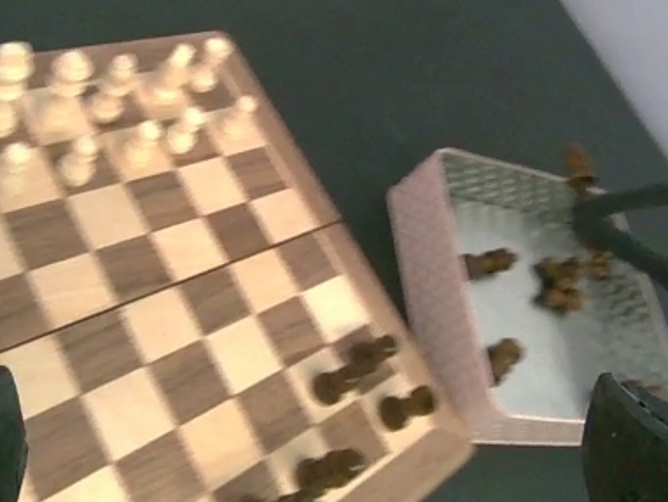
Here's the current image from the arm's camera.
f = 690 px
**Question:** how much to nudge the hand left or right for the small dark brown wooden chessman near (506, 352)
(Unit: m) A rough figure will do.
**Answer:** Maybe 0.12 m right.

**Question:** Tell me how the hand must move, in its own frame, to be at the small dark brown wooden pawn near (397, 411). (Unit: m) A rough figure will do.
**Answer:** Move the gripper 0.04 m right, 0.17 m down and 0.18 m forward.

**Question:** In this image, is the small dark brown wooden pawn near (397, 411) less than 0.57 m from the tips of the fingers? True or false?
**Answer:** True.

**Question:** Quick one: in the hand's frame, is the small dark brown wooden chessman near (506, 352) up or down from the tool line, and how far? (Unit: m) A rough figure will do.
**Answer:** It's 0.20 m down in the gripper's frame.

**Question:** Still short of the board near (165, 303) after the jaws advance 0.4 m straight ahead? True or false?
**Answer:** False.

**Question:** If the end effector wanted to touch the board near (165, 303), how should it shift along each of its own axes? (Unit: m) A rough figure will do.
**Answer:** Measured from the fingertips in the tool frame, the board near (165, 303) lies 0.07 m left, 0.12 m down and 0.19 m forward.

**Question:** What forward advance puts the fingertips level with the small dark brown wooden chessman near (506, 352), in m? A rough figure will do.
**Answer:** Something like 0.26 m.

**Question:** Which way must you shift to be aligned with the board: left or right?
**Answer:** That's left.

